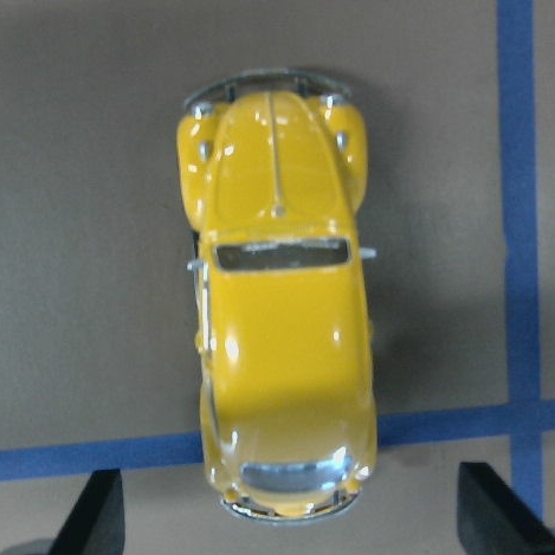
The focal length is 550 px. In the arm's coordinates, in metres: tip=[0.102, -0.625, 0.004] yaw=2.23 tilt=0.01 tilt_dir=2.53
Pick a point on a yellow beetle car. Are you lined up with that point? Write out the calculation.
Yellow beetle car: at (272, 154)
Going straight down, the gripper lands at: (285, 483)
Gap right in the picture ≈ -0.004 m
Gap up in the picture ≈ 0.091 m
Picture right, in the arm's axes = (cos(yaw), sin(yaw)) = (cos(2.23), sin(2.23)) = (-0.612, 0.790)
Picture up, in the arm's axes = (-sin(yaw), cos(yaw)) = (-0.790, -0.612)
Move = gap right · picture right + gap up · picture up = -0.004 · (-0.612, 0.790) + 0.091 · (-0.790, -0.612) = (-0.069, -0.059) m
New position = tip + move = (0.102, -0.625) + (-0.069, -0.059) = (0.033, -0.684) m
Length of the move = √((-0.069)² + (-0.059)²) = 0.091 m
Lined up (within 0.02 m)? 0.091 ≥ 0.02, so no
